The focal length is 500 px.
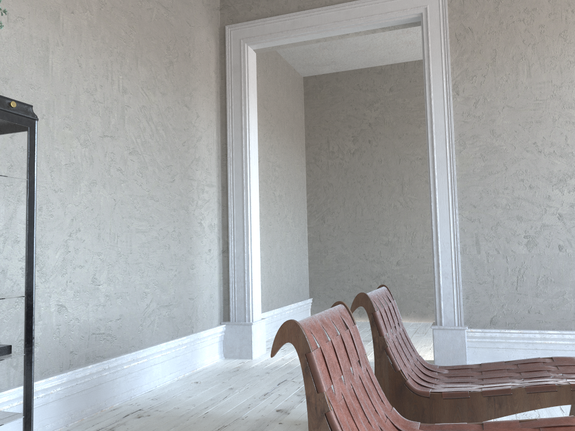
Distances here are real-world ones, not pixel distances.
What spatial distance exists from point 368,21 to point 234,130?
4.82 feet

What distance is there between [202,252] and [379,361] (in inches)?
93.1

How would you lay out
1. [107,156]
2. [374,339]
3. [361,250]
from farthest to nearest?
[361,250] > [107,156] > [374,339]

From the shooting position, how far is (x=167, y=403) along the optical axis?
9.92ft

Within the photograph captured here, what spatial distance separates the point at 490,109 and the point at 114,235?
112 inches

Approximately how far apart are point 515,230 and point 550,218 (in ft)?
0.81

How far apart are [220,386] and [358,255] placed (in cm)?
335

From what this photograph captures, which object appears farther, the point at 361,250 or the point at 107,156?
the point at 361,250

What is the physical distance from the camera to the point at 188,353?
12.5 ft

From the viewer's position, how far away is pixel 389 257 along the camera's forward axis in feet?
20.6

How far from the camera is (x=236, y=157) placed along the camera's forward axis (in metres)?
4.42

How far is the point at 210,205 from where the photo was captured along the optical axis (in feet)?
14.0

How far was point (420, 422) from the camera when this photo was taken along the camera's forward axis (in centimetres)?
200

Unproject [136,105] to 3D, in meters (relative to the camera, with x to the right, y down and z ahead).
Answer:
(-1.17, -0.75, 3.39)

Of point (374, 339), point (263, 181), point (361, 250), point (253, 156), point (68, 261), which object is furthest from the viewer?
point (361, 250)

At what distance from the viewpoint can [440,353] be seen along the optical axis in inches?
147

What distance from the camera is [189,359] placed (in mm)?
3809

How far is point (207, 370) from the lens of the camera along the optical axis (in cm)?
387

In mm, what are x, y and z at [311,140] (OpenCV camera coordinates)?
(40, -1014, 6729)

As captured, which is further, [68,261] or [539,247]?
[539,247]

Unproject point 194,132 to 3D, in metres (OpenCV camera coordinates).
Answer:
(-0.94, -0.68, 4.07)

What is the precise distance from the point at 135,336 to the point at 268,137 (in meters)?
2.93
